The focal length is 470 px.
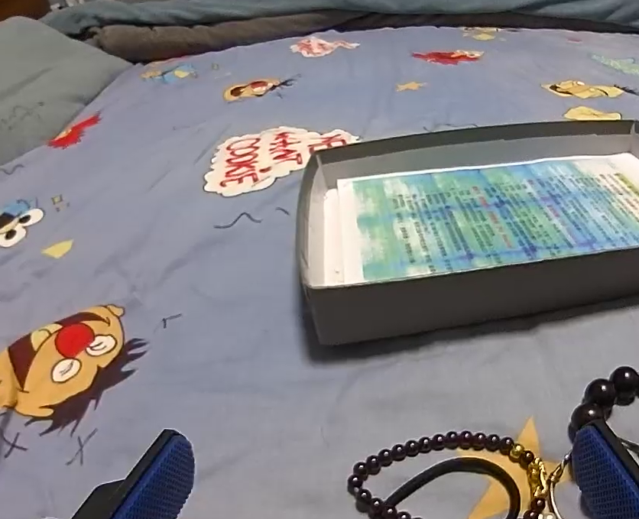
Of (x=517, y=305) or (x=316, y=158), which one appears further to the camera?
(x=316, y=158)

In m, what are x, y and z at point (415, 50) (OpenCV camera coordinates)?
(0.171, -0.405, 0.828)

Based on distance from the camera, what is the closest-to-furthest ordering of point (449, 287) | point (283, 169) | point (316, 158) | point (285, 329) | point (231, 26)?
1. point (449, 287)
2. point (285, 329)
3. point (316, 158)
4. point (283, 169)
5. point (231, 26)

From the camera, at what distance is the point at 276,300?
0.898ft

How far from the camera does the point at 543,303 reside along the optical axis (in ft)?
0.710

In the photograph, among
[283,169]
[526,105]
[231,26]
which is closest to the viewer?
[283,169]

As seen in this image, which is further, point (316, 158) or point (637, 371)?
point (316, 158)

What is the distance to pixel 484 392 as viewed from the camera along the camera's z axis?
189mm

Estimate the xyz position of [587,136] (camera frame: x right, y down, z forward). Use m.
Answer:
(0.229, -0.113, 0.354)

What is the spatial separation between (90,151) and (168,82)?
33.0 centimetres

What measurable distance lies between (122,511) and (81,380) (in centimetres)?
19.1

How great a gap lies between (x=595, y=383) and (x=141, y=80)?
0.965 meters

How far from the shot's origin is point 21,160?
57.6cm

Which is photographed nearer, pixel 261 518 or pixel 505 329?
pixel 261 518

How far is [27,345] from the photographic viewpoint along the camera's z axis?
25.2 cm

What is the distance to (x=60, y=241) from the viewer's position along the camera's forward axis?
382 millimetres

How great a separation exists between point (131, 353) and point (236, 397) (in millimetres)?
79

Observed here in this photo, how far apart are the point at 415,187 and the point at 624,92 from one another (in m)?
0.435

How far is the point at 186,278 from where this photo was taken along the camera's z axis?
12.07 inches

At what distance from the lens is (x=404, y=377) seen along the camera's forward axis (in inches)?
8.14

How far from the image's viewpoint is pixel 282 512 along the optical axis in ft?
0.525

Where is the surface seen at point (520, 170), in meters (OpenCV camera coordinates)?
(0.164, -0.077, 0.359)

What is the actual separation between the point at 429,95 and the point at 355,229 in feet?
1.083
